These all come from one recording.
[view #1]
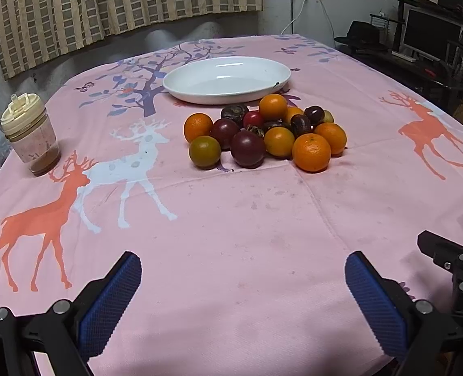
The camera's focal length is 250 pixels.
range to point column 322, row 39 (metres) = 1.288
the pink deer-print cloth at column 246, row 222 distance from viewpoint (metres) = 0.238
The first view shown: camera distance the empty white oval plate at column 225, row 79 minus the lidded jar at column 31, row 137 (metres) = 0.225
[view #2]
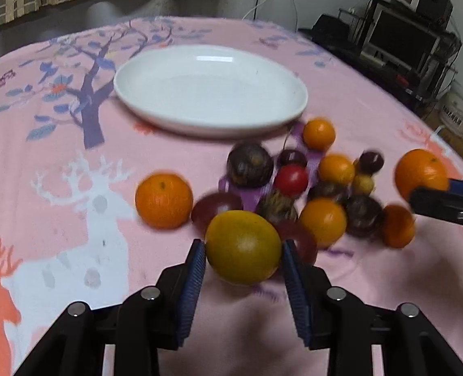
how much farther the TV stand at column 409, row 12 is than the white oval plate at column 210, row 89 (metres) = 0.547
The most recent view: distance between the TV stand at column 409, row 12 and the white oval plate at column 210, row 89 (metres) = 1.458
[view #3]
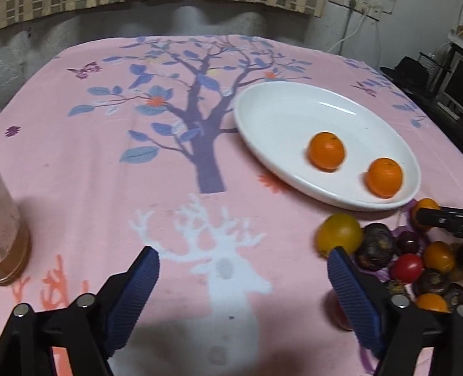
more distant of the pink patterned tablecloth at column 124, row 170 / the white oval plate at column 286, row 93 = white oval plate
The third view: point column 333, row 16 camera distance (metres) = 0.936
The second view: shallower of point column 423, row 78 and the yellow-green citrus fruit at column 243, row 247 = yellow-green citrus fruit at column 243, row 247
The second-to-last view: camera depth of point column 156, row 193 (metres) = 0.170
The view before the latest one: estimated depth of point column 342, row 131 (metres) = 0.316
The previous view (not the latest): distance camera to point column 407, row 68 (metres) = 1.080
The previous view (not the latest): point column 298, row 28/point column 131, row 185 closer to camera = point column 131, row 185
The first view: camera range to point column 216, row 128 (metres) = 0.314
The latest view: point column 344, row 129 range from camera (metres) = 0.351
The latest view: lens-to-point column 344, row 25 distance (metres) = 0.967
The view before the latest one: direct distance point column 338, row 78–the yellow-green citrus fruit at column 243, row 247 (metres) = 0.466
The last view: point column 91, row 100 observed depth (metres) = 0.310
